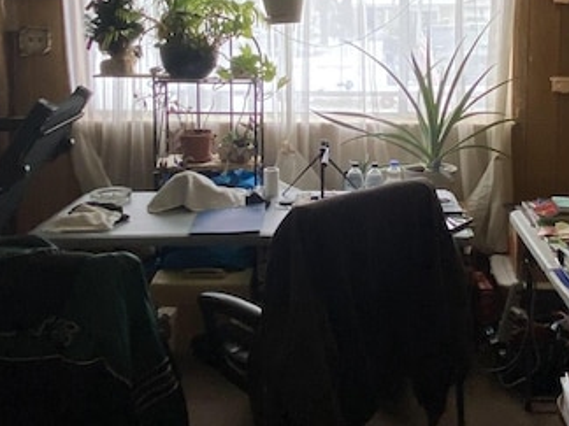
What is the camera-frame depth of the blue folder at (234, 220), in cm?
268.4
